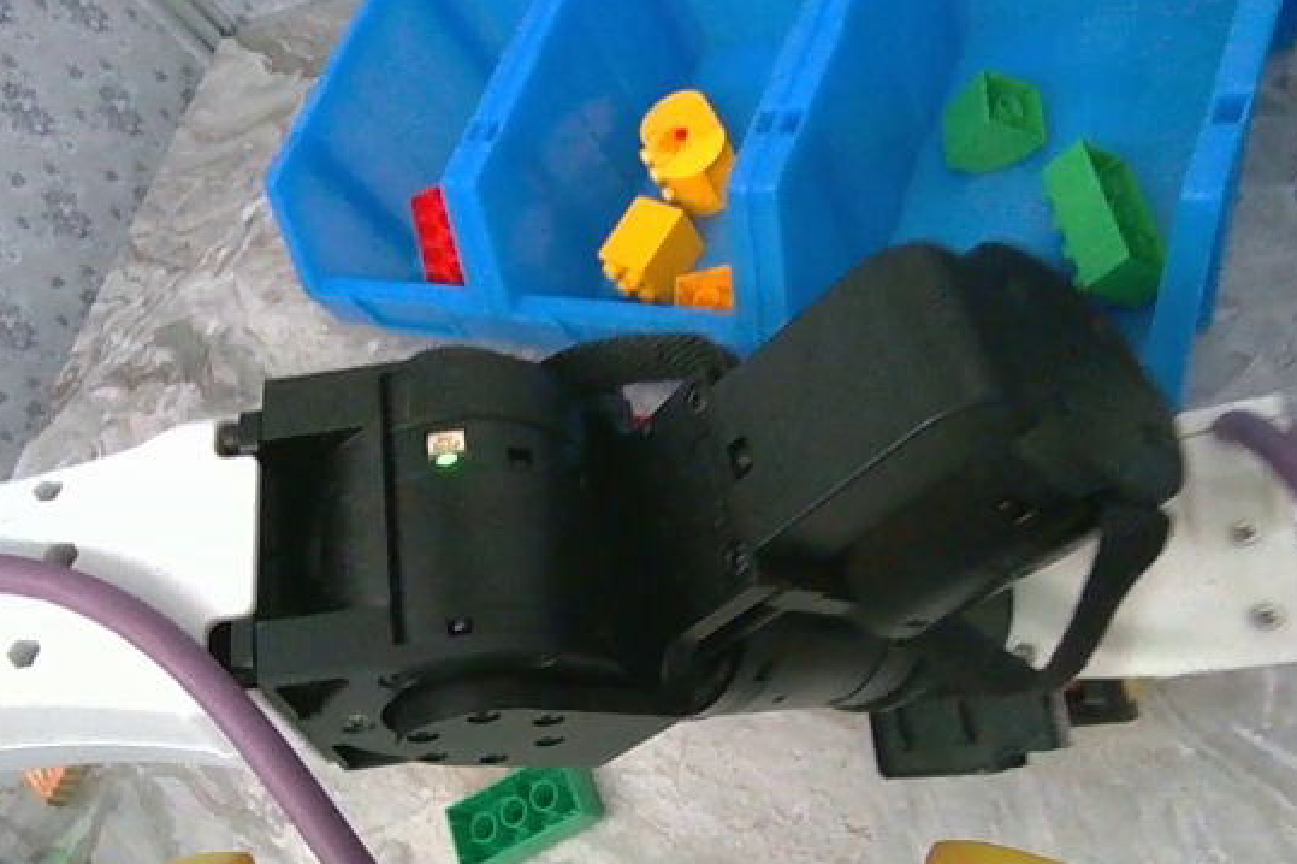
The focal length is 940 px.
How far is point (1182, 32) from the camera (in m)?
0.407
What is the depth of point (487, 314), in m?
0.479
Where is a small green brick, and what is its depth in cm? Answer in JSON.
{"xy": [528, 812], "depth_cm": 40.2}
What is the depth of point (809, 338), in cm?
16.7
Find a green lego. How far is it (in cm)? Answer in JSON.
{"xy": [1100, 212], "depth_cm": 36.0}
